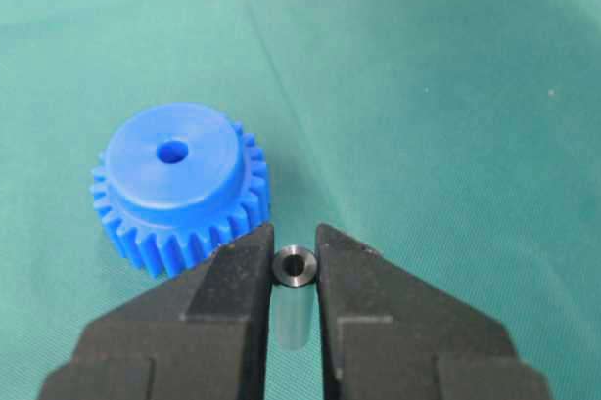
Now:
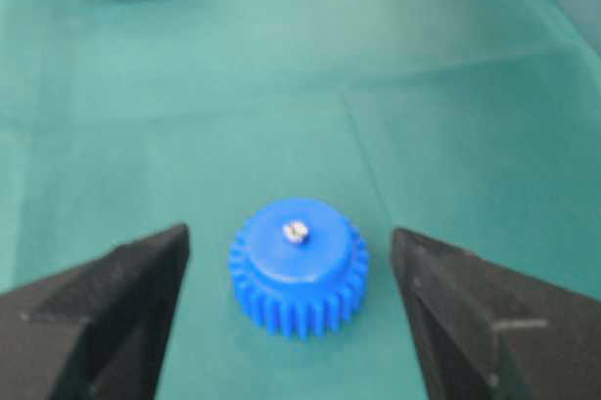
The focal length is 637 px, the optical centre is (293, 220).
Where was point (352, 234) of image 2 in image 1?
[246, 143]
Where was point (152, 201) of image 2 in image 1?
[5, 124]
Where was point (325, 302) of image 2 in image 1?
[212, 231]
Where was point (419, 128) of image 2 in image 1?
[330, 14]
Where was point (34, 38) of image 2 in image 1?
out of view
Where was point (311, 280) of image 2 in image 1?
[188, 205]
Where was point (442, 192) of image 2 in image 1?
[359, 87]
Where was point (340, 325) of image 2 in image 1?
hidden
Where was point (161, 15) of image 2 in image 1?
out of view
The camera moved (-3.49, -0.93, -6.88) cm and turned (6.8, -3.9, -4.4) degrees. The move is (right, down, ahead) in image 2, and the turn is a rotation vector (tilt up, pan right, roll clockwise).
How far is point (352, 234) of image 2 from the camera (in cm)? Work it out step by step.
Match in image 1: (246, 143)
Lens distortion: small
With the camera's turn undone = (246, 143) rotated by (-6.8, 3.9, 4.4) degrees = (293, 217)
Shift in x = 293 - 352 = -59 px
Pixels from centre = 293 - 293 = 0 px
Depth = (focal length · move right - pixels from centre · move ahead) / shift = (637 · (-3.49) - 0 · (-6.88)) / (-59) = (-2223.13 - 0) / (-59) = -2223.13 / (-59) = 37.7 cm
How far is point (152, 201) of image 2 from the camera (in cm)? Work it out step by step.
Match in image 1: (5, 124)
Lens distortion: small
With the camera's turn undone = (5, 124) rotated by (-6.8, 3.9, 4.4) degrees = (64, 183)
Shift in x = 64 - 152 = -88 px
Pixels from centre = 64 - 293 = -229 px
Depth = (focal length · move right - pixels from centre · move ahead) / shift = (637 · (-3.49) - (-229) · (-6.88)) / (-88) = (-2223.13 - 1575.52) / (-88) = -3798.65 / (-88) = 43.2 cm
